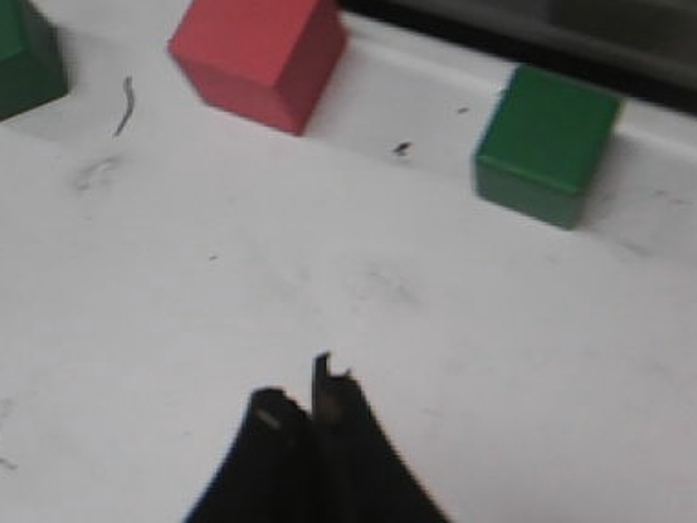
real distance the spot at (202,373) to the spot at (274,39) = 16.3 centimetres
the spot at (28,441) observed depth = 44.0 centimetres
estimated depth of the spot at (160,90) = 48.1 centimetres
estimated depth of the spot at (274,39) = 41.0 centimetres
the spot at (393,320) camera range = 43.1 centimetres
